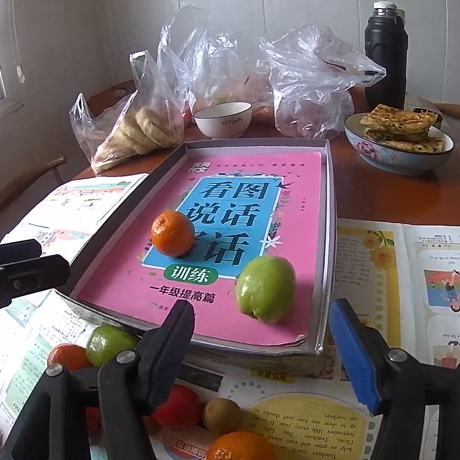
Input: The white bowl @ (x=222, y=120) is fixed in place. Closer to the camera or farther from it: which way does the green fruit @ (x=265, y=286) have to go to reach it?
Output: Farther
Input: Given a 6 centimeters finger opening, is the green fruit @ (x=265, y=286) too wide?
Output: No
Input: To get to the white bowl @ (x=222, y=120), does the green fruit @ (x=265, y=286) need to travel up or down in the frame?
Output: Up
